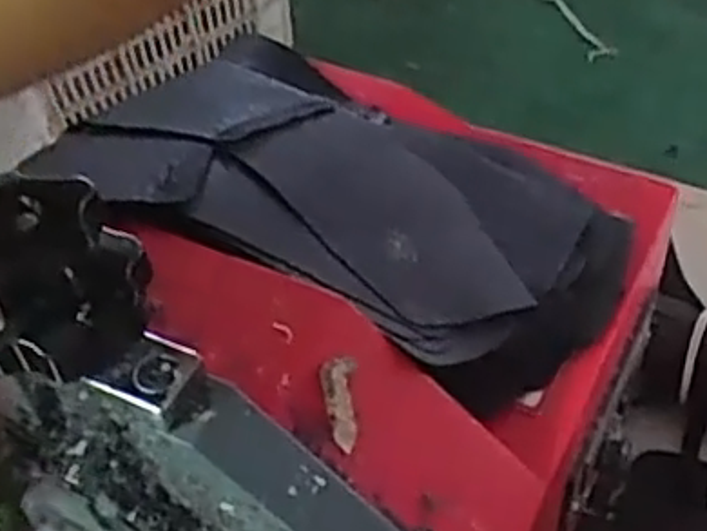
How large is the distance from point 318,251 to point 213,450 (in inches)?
3.64

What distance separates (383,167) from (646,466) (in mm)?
264

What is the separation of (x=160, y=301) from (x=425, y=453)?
9.3 centimetres

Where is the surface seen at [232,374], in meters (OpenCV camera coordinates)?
(-0.035, 0.031, 0.300)

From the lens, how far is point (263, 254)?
332mm

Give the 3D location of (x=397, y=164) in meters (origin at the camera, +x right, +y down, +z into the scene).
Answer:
(0.017, -0.039, 0.401)

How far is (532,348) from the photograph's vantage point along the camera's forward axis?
35.9cm

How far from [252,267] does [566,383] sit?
0.400 feet

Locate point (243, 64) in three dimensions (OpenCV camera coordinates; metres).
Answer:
(-0.048, -0.087, 0.459)

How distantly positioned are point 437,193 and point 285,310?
0.109 meters

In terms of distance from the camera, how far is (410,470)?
0.312 meters

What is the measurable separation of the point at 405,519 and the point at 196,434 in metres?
0.075

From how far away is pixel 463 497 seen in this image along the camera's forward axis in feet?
1.047

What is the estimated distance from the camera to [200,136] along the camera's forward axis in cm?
37.2

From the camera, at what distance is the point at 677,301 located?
57.1 cm

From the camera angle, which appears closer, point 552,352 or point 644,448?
point 552,352

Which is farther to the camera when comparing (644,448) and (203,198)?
(644,448)

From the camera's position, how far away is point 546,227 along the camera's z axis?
15.89 inches

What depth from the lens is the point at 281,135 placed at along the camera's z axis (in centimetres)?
38.3

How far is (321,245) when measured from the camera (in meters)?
0.345

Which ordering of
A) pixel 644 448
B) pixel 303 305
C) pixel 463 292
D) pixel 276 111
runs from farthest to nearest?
pixel 644 448, pixel 276 111, pixel 463 292, pixel 303 305

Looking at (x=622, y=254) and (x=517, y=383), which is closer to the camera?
(x=517, y=383)

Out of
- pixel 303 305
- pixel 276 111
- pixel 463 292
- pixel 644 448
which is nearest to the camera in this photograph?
pixel 303 305
